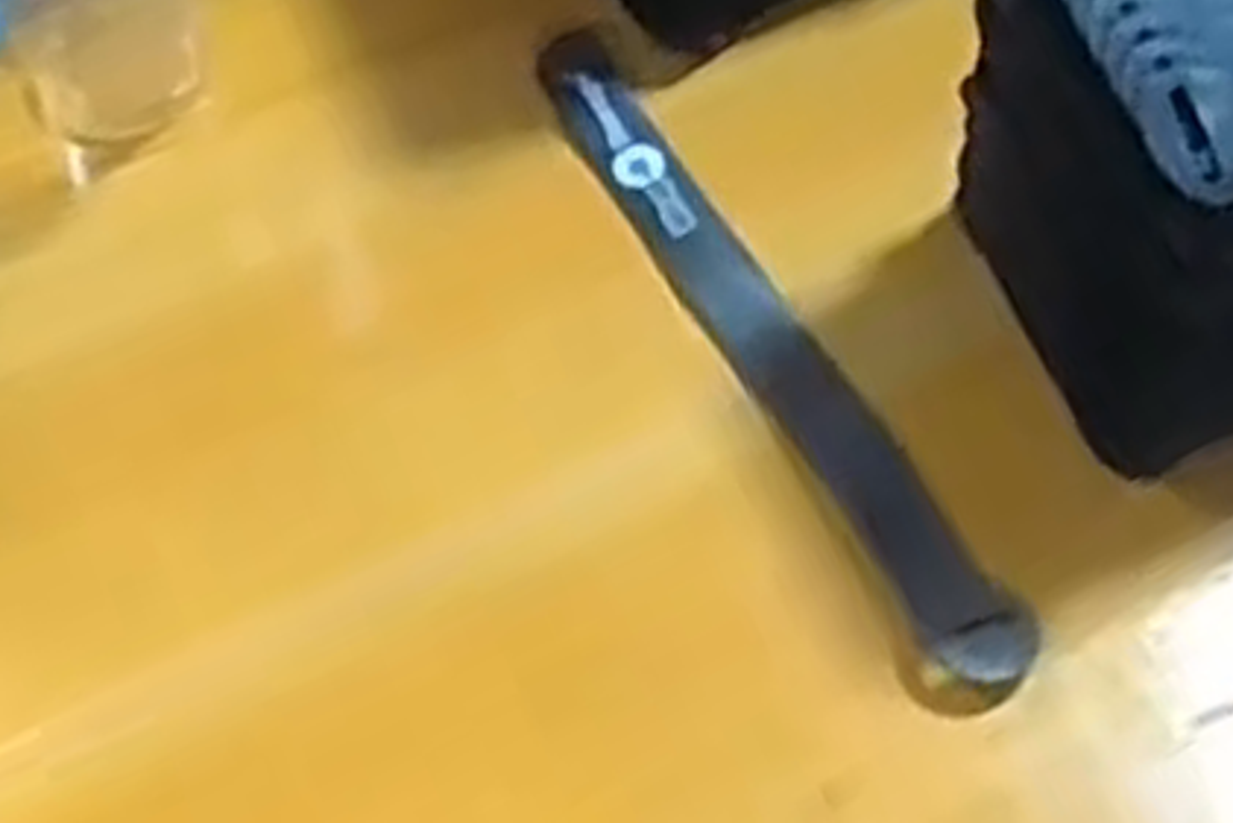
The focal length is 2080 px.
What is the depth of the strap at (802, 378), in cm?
48.2
